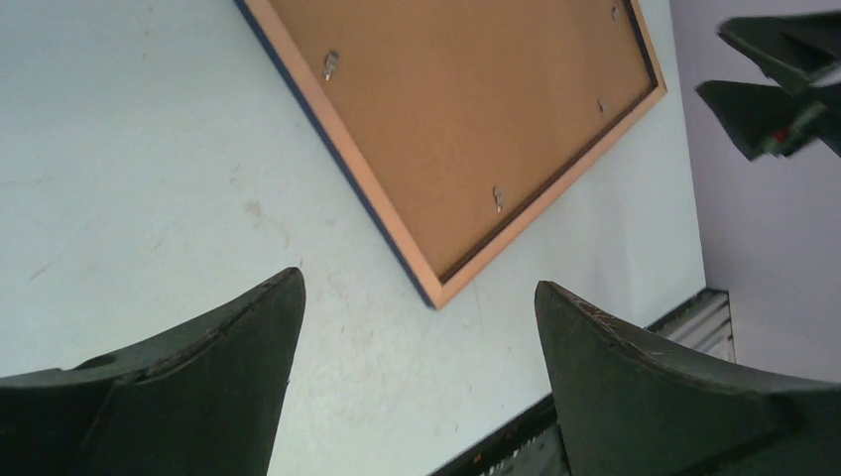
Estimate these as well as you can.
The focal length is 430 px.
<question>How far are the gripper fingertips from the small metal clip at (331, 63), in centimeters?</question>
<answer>Looks like 24 centimeters.</answer>
